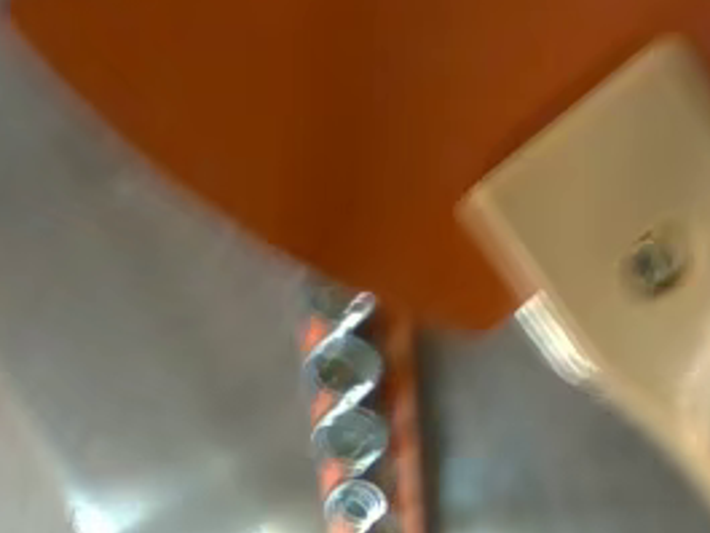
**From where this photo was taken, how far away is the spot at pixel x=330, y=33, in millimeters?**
112 mm.

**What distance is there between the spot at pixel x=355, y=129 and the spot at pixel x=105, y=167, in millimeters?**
65 mm.

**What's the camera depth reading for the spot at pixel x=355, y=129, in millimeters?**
114 mm.

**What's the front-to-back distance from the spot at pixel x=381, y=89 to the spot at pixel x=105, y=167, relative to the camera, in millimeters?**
46 mm.

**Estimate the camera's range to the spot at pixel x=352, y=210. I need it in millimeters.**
116 mm.

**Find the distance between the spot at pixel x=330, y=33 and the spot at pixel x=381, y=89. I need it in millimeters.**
9 mm.

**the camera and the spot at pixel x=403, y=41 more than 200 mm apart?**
No.

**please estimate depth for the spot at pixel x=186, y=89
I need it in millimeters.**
110 mm.

